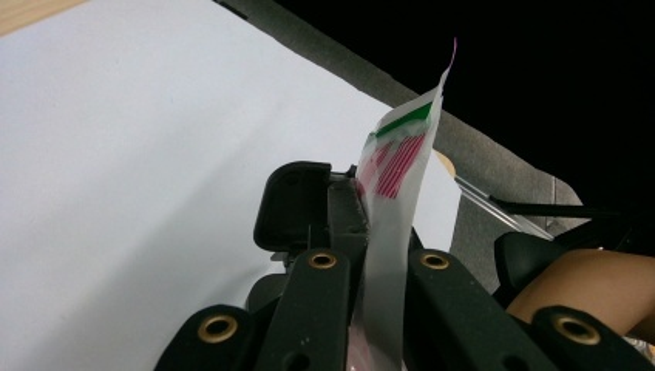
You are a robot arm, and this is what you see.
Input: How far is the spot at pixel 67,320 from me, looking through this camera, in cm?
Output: Approx. 23.3 cm
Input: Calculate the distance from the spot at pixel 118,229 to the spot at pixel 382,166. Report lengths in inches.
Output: Approx. 10.3 in
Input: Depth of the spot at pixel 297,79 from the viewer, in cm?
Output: Approx. 43.7 cm
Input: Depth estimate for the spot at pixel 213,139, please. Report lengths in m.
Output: Approx. 0.349 m
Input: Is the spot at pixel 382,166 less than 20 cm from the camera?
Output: Yes
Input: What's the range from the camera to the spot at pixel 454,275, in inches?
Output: Approx. 2.6 in
